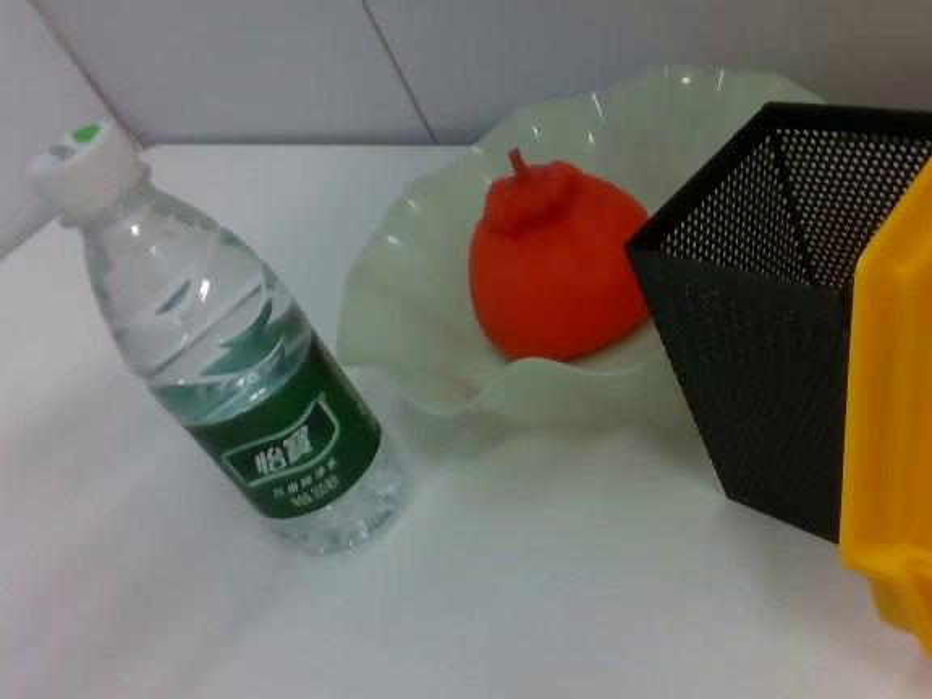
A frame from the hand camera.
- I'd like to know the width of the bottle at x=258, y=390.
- 5.9 centimetres.
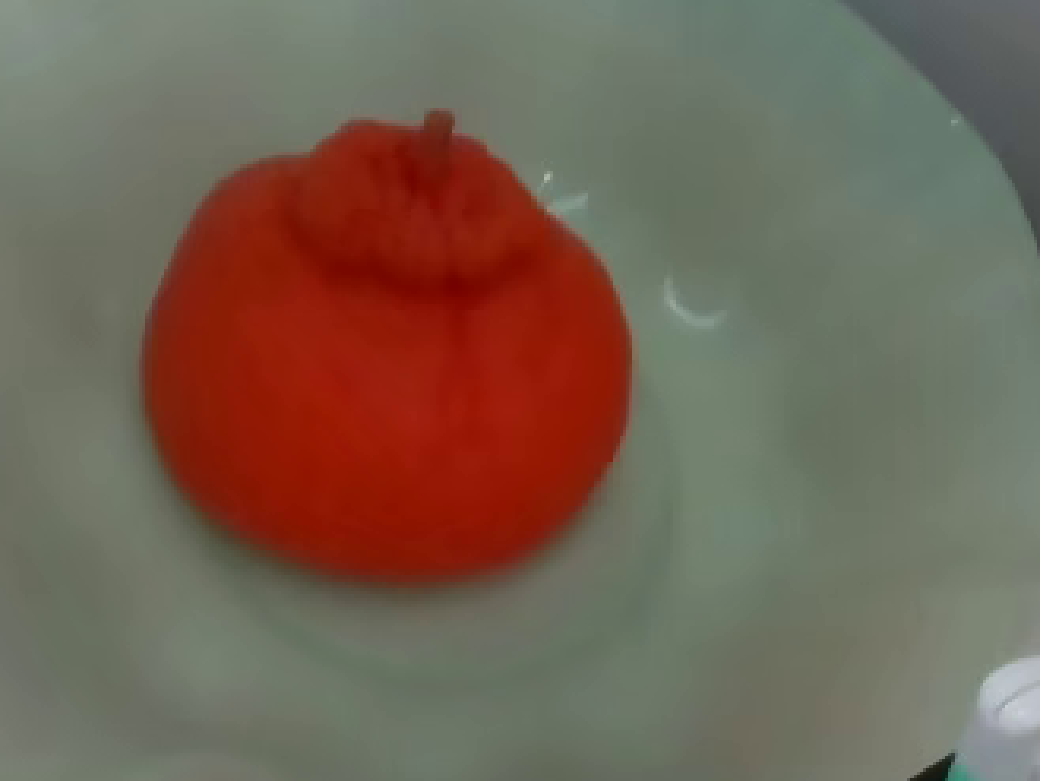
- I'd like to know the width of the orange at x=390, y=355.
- 8.4 centimetres.
